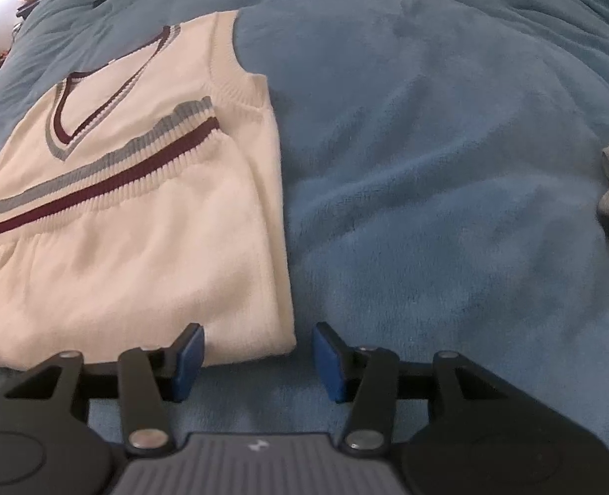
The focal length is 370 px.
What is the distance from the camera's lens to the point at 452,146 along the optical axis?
0.204 m

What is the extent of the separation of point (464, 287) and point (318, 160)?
0.112 meters

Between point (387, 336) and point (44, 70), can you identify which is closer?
point (387, 336)

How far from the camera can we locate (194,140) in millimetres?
250

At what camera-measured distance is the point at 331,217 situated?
0.630 feet

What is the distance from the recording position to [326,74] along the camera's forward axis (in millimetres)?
244

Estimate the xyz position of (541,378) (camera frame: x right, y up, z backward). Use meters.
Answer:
(0.121, -0.064, -0.147)

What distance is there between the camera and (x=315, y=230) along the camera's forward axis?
7.49 inches

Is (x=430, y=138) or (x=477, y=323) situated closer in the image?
(x=477, y=323)

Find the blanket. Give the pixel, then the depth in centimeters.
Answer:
(445,163), 19.9 centimeters

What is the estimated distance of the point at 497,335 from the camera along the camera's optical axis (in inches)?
6.19

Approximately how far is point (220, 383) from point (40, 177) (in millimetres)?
308

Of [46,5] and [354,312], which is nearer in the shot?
[354,312]

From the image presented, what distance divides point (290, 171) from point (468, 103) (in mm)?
138

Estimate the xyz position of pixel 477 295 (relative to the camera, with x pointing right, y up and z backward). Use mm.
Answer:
(86, -23, -165)

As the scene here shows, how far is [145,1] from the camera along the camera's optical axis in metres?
0.511

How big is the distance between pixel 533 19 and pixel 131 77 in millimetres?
584

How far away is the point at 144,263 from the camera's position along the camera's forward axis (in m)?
0.203
